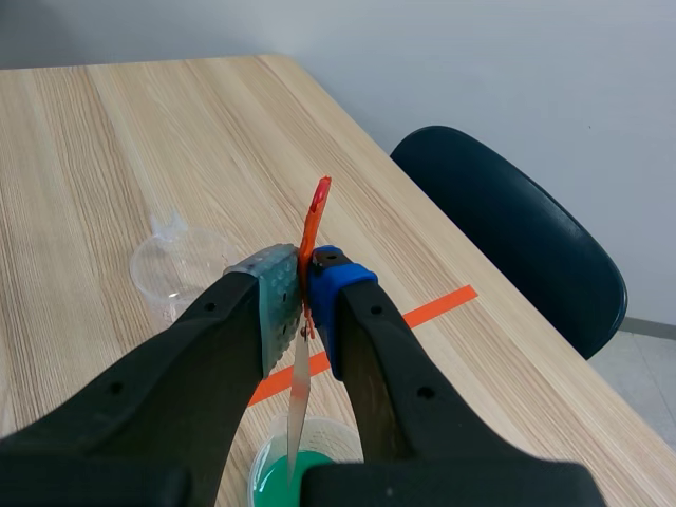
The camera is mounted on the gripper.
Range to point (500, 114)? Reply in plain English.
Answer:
Around 37.3 inches.
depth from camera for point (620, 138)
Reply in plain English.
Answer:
About 38.5 inches.
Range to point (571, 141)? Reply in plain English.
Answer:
About 38.9 inches.
